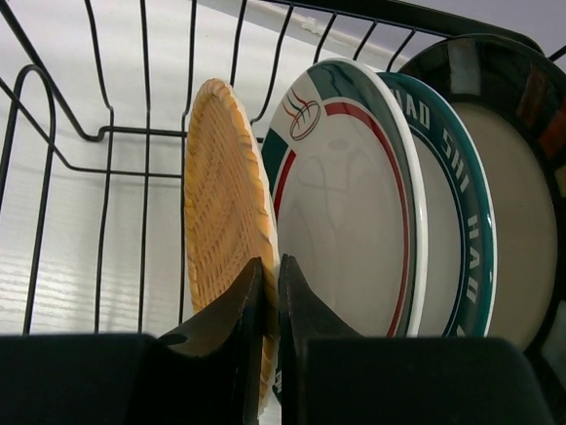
Locate a black-rimmed plate and estimate the distance from the camera (cm).
(519, 223), 16.4 cm
Is distance camera to the tan-brown plate smaller than 8.7 cm? (yes/no)
No
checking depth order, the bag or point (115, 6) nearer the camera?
Not visible
Along the viewing direction, how far away is point (547, 124)? Give it in cm.
15.3 cm
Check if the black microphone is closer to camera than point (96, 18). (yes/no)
Can't see any black microphone
In this image, is point (545, 154) over 20 cm away from the camera? (yes/no)
No
